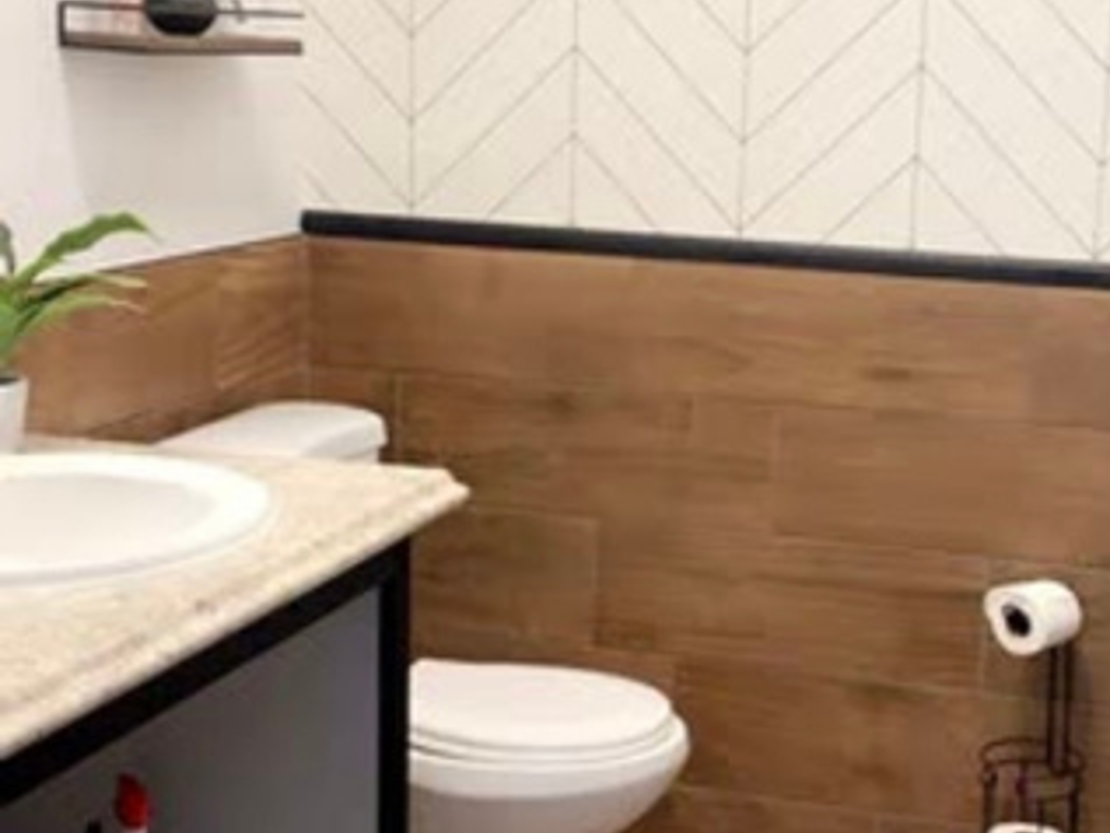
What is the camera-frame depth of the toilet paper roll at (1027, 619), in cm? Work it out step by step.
Edge pixels: (982, 615), (1084, 615)
Physical span across the view ~ 14.4 cm
Span in pixels = 1084 - 982 = 102 px
Focal length ~ 2100 px
Distance = focal length * physical span / span in pixels = 2100 * 14.4 / 102 = 296.5 cm
